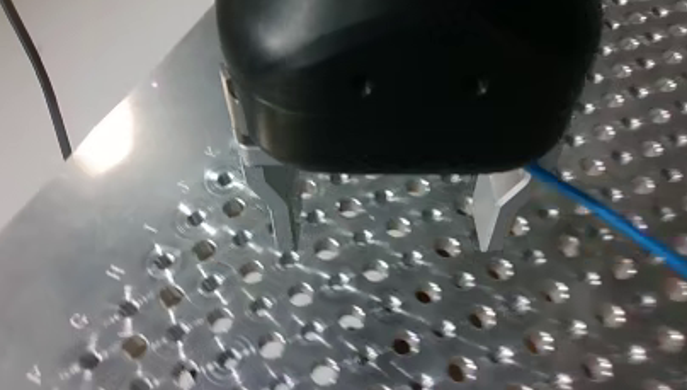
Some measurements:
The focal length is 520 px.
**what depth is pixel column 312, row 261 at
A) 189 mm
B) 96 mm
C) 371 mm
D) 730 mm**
A

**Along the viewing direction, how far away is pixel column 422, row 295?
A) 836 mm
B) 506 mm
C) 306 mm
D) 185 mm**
D

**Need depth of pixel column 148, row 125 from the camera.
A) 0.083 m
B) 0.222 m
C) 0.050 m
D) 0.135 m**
B

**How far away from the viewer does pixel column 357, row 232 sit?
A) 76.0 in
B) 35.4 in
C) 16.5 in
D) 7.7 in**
D

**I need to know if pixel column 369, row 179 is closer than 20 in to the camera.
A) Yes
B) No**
A

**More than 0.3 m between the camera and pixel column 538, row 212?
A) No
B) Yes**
A

